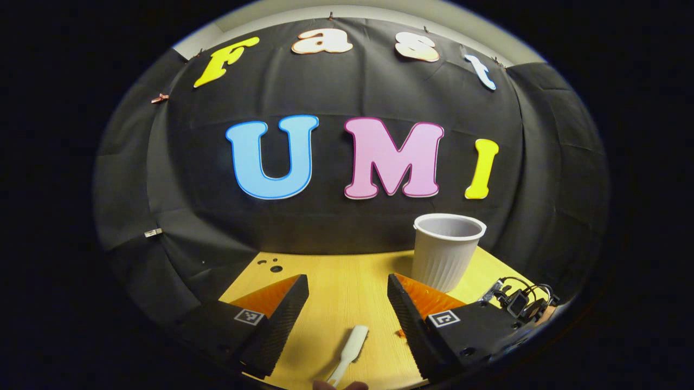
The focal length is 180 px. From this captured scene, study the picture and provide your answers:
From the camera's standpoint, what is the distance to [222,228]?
1.993 ft

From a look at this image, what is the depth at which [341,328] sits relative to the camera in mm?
335

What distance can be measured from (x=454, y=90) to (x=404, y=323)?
2.797 feet

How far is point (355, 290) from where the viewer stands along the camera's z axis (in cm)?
50.5

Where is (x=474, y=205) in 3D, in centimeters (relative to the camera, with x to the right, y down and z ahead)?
(58.2, 3.0, 63.5)

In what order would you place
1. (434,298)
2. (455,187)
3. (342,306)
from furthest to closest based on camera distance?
(455,187) > (342,306) > (434,298)

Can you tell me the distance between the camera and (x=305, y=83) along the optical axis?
460 mm

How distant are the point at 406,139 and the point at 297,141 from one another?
36.8 centimetres

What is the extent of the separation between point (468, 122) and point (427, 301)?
2.526ft

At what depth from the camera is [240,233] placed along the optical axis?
2.043 ft

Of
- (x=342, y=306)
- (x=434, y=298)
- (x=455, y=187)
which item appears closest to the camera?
(x=434, y=298)

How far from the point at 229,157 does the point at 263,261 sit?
1.664 feet

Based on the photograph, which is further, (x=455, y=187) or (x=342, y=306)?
(x=455, y=187)

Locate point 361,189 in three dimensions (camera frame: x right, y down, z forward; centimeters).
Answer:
(5.1, -3.6, 58.6)

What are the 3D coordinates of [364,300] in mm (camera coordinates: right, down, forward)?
(54, 360, 457)

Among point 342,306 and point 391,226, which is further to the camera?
point 391,226

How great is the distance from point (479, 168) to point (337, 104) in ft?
2.162

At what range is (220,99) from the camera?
0.449 metres

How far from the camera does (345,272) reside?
60.4 centimetres

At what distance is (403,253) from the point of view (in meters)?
0.714

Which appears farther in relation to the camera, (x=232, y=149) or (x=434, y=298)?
(x=232, y=149)

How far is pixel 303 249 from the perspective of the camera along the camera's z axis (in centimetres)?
66.2
